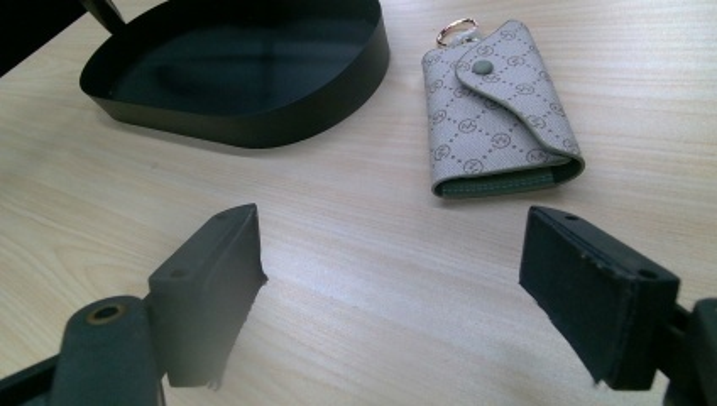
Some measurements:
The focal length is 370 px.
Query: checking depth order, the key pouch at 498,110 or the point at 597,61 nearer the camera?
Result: The key pouch at 498,110.
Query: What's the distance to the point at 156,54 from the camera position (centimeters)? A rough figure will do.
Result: 37 centimeters.
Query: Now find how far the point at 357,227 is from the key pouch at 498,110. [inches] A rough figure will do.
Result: 3 inches.
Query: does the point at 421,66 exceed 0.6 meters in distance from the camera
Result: No.
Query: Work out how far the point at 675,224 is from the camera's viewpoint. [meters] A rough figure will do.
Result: 0.15 meters.
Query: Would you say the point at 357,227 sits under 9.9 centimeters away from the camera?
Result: No.
